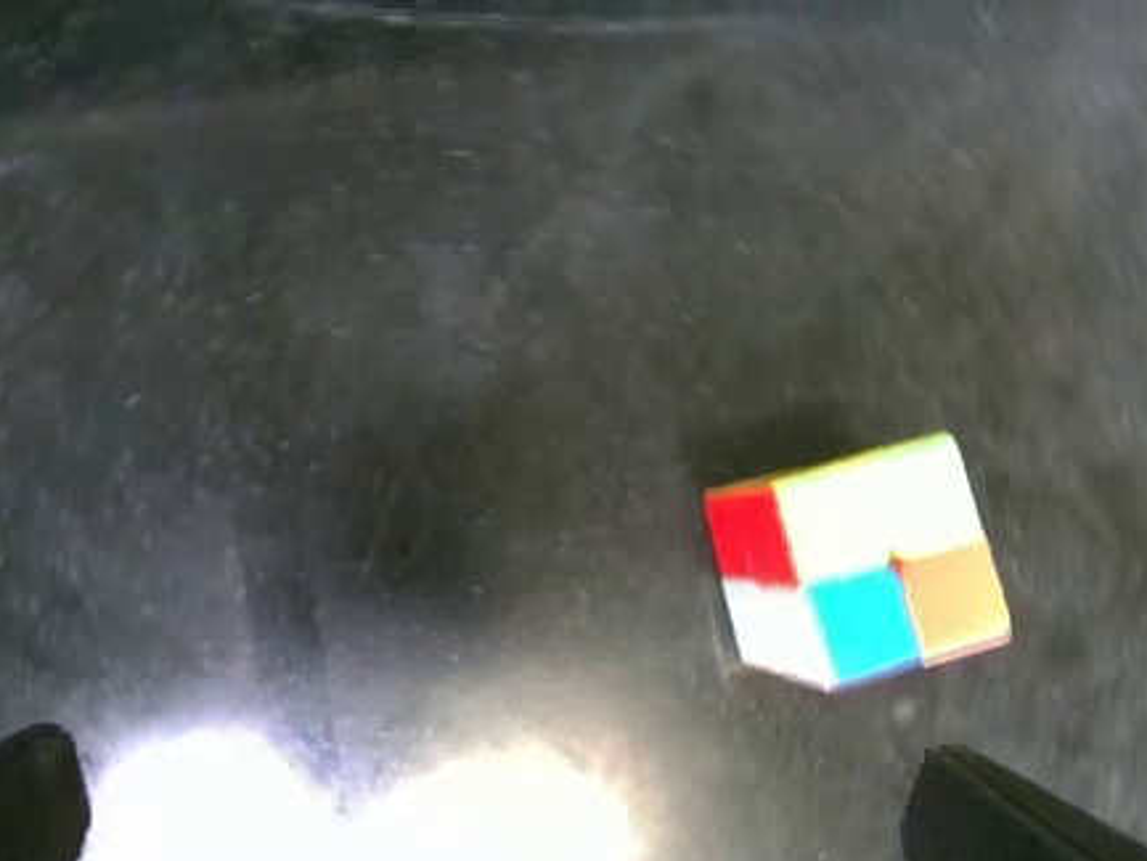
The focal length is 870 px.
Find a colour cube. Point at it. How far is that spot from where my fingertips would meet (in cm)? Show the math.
Where the fingertips would meet: at (498, 752), depth ≈ 9.9 cm
Colour cube: at (856, 568), depth ≈ 20.9 cm
Ahead = object depth - fingertip depth = 20.9 - 9.9 = 11.0 cm
Right of the fingertips ≈ 8.7 cm
Down from the fingertips ≈ -1.1 cm
Total distance = sqrt(ahead^2 + right^2 + down^2) = sqrt(11.0^2 + 8.7^2 + (-1.1)^2) = 14.1 cm
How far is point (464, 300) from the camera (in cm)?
25.6
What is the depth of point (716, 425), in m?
0.26
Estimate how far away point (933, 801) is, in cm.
9.1
